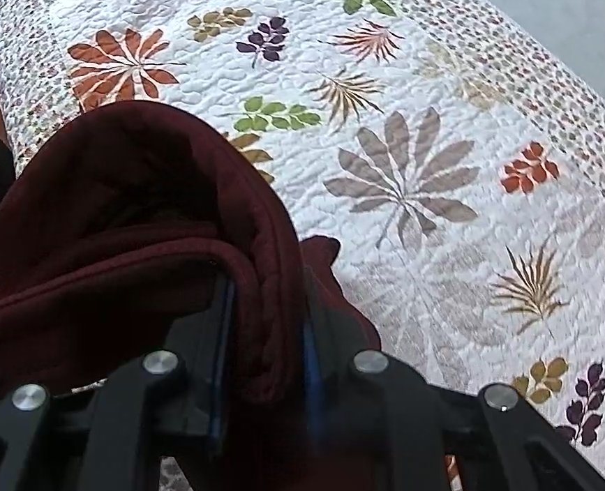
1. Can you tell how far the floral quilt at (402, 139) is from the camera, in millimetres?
Depth: 488 mm.
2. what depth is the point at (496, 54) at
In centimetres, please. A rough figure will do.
The camera is 54 cm from the point at (496, 54).
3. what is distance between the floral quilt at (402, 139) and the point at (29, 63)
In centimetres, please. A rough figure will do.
About 55 cm.
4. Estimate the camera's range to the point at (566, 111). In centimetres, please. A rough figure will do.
About 50 cm from the camera.
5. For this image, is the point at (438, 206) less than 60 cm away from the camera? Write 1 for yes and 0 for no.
1
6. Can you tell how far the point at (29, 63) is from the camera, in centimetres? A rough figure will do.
Maybe 50 cm.
